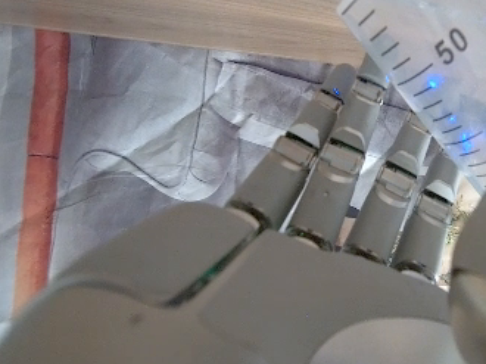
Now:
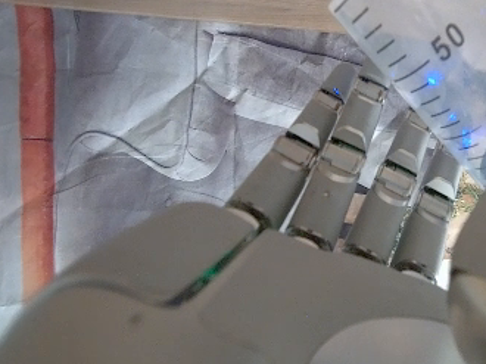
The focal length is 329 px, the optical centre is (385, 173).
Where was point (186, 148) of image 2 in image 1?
[189, 169]
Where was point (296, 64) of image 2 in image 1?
[300, 92]
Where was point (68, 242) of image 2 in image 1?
[64, 260]
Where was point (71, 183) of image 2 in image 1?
[72, 200]
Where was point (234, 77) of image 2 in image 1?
[240, 102]
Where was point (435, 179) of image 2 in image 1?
moved
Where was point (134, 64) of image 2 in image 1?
[145, 87]
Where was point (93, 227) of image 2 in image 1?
[91, 245]
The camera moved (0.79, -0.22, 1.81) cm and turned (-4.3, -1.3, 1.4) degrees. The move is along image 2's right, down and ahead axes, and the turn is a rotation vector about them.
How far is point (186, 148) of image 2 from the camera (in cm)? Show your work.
Match in image 1: (189, 169)
Lens distortion: small
With the camera's turn undone = (189, 169) rotated by (4.3, 1.3, -1.4) degrees = (198, 149)
Disparity in x = 198 - 186 = 12 px
Pixels from centre = 198 - 385 = -187 px
Depth = (focal length · move right - pixels from centre · move ahead) / disparity = (329 · 0.79 - (-187) · 1.81) / 12 = (259.91 - (-338.47)) / 12 = 598.38 / 12 = 49.9 cm
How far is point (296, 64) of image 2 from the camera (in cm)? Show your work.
Match in image 1: (300, 92)
Lens distortion: small, but non-square pixels can throw off triangulation
Depth by eye ≈ 52.6 cm
